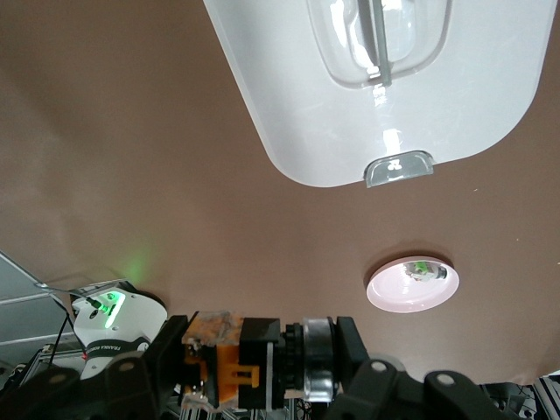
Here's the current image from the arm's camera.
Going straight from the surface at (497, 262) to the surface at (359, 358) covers 67 centimeters.
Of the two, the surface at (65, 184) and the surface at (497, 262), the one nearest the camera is the surface at (65, 184).
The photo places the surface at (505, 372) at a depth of 101 centimeters.
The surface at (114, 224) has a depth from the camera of 61 centimeters.
